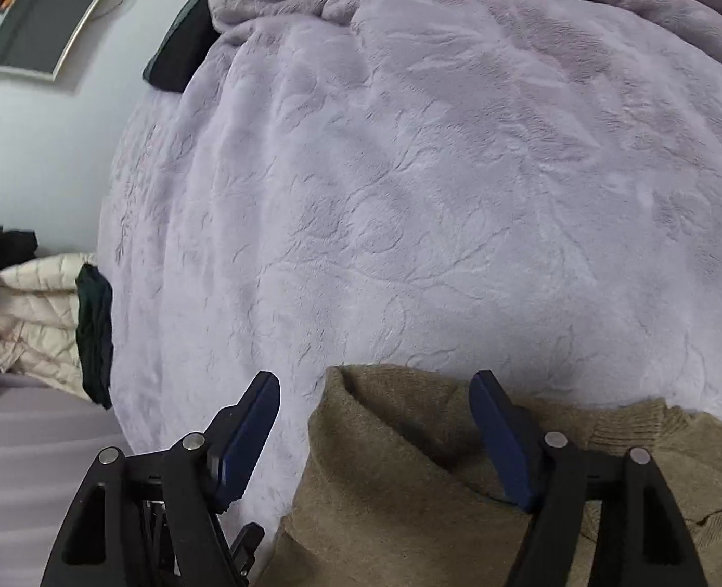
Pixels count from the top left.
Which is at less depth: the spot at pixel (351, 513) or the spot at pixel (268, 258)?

spot at pixel (351, 513)

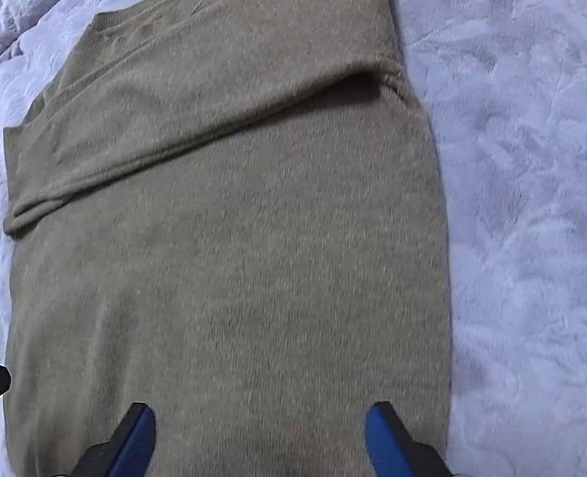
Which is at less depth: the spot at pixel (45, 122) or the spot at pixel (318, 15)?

spot at pixel (318, 15)

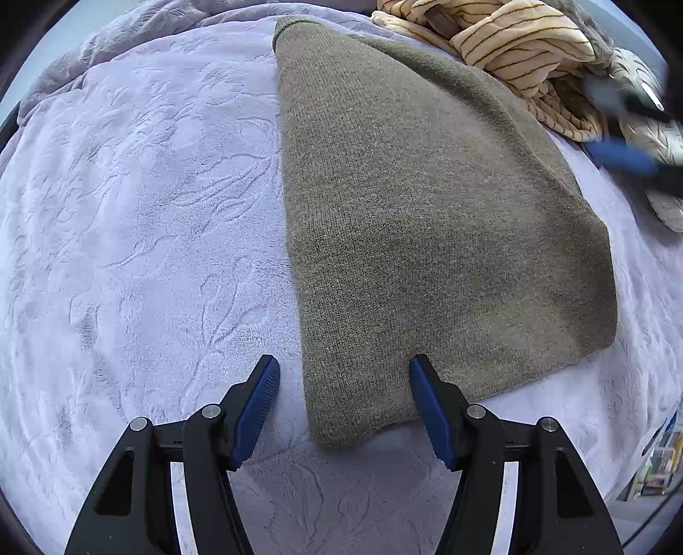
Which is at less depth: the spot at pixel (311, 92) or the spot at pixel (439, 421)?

spot at pixel (439, 421)

